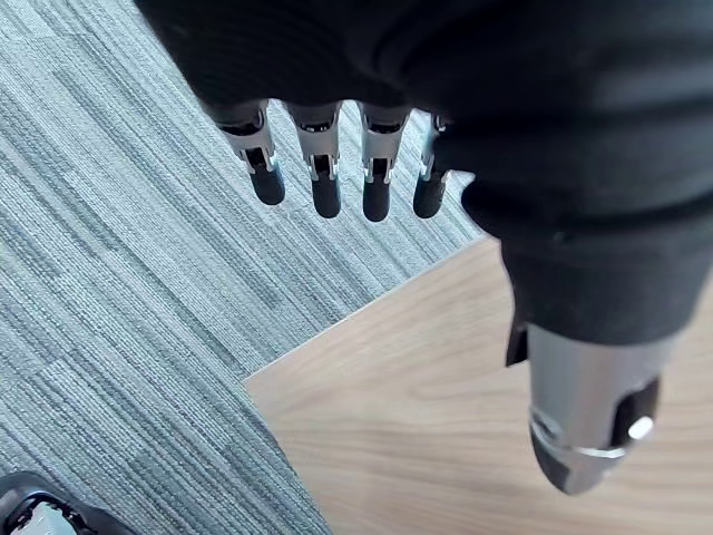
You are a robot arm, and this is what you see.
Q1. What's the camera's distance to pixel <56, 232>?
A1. 45.9 centimeters.

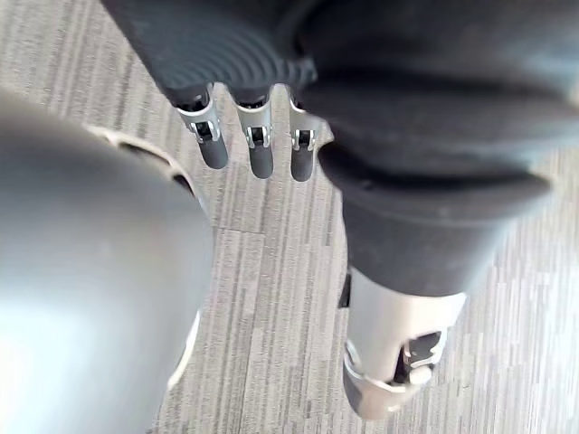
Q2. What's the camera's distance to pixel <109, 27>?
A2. 48.2 centimeters.

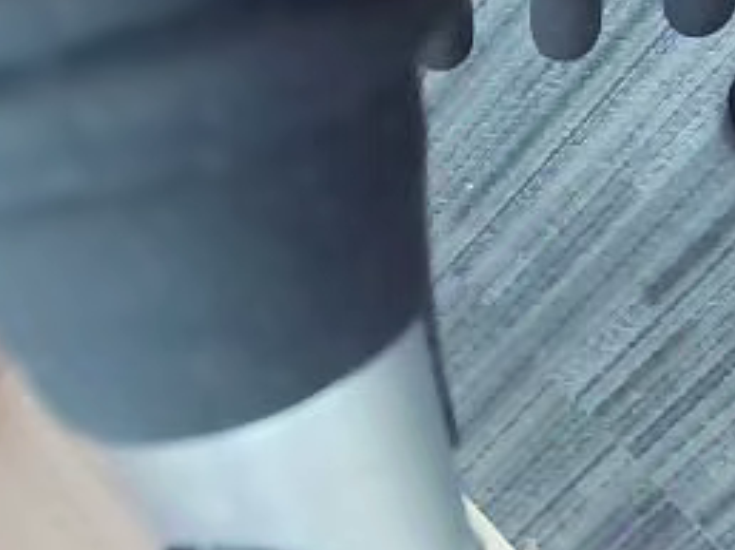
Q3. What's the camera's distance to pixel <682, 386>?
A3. 57.7 centimeters.

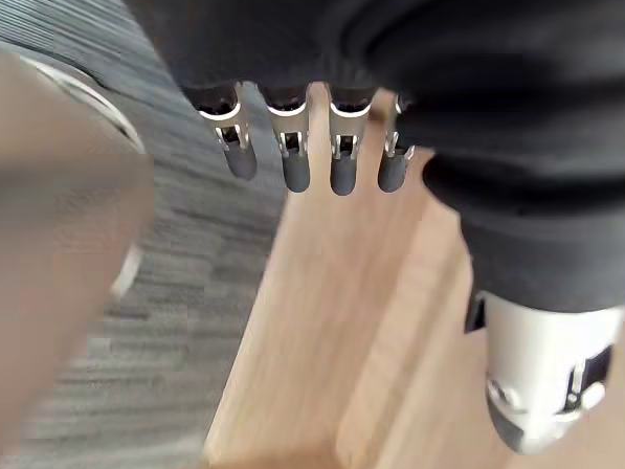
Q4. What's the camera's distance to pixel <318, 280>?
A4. 73.2 centimeters.

